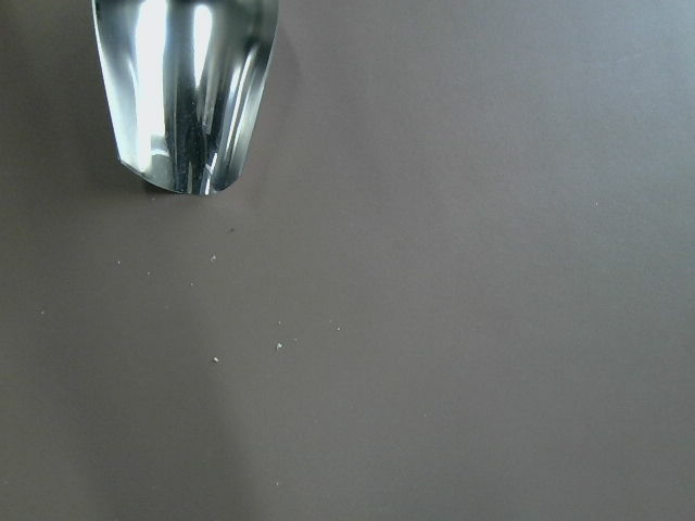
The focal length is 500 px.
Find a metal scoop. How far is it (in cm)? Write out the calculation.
Position in the image: (185, 62)
Edges: (108, 97), (261, 97)
Apparent span = 261 - 108 = 153 px
Physical span ≈ 8.1 cm
Distance from the camera = focal length × physical span / apparent span = 500 × 8.1 / 153 = 26.5 cm
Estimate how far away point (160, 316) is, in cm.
30.6
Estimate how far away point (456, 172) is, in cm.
31.5
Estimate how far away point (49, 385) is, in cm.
30.3
